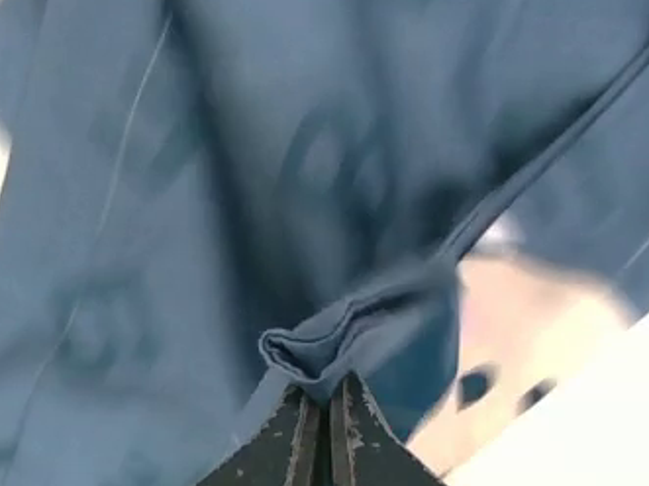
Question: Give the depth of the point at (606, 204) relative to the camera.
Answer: Roughly 28.8 cm.

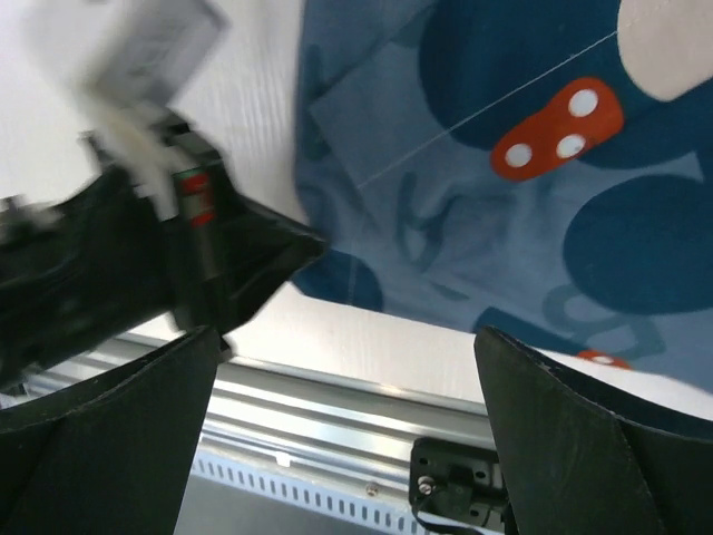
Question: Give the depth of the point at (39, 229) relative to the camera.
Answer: Roughly 15.3 cm.

